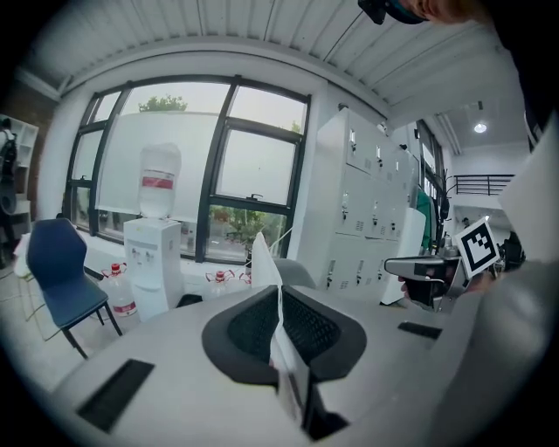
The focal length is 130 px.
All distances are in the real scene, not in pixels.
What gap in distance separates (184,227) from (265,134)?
1.383 m

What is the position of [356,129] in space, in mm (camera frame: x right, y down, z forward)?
(582, -668, 783)

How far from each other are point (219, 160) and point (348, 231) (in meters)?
1.381

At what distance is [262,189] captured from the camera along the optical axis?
1.437m

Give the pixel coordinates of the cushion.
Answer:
(261, 259)

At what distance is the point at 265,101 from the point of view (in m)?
1.333

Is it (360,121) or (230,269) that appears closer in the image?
(360,121)

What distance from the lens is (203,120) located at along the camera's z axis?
118.0 cm

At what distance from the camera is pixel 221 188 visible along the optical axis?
1329 millimetres

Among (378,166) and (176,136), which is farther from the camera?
(176,136)

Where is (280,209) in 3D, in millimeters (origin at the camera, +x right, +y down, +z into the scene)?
(28, -108, 1489)

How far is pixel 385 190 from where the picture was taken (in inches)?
35.76

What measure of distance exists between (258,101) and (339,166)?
1.387 m

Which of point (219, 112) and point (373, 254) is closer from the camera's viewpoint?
point (373, 254)

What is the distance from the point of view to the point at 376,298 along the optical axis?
3.446ft

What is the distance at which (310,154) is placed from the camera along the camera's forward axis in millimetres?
1301

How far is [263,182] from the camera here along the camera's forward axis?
56.20 inches

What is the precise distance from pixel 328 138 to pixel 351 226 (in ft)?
2.423
